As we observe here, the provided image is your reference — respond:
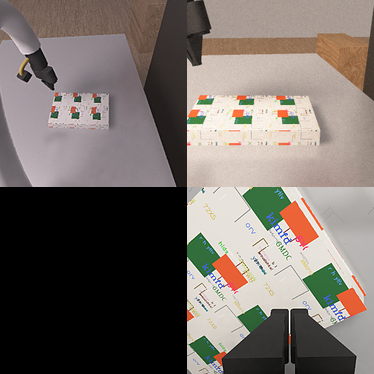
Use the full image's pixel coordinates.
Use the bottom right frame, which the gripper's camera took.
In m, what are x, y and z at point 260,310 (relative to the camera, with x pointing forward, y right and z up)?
(0.227, -0.019, -0.029)

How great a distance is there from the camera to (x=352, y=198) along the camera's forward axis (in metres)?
0.186

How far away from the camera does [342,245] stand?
20.4 centimetres

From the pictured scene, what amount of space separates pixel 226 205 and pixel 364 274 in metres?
0.134

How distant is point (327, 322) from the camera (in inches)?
8.25

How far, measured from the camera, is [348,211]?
0.626 feet

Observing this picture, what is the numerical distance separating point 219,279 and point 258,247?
0.054 m

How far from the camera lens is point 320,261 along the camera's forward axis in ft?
0.614

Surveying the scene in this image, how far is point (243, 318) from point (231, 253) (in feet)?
0.224

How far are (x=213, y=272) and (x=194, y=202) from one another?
0.208ft

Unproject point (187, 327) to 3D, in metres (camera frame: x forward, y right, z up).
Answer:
(0.267, -0.103, -0.053)

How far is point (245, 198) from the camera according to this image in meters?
0.185

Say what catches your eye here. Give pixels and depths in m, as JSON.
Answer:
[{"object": "book", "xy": [238, 272], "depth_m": 0.216}]

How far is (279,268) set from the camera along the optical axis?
20.1cm

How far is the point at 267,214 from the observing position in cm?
18.5
